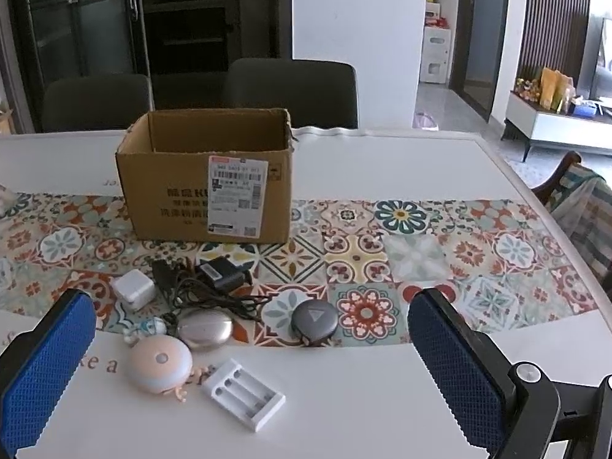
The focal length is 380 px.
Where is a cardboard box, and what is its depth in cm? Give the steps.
Pixel: (189, 174)
Opposite edges: (118, 174), (290, 176)
Size in the image = sqrt((290 - 118)**2 + (176 - 174)**2) = 172 px
Actual size ~ 23.2 cm
Distance = focal length * actual size / size in the image = 380 * 23.2 / 172 = 51.3 cm
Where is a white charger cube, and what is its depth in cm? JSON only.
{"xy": [131, 288], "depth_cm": 44.3}
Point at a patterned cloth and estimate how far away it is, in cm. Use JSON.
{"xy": [363, 258], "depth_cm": 51.5}
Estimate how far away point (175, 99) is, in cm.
306.3
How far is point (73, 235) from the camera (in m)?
0.576
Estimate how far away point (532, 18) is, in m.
1.950
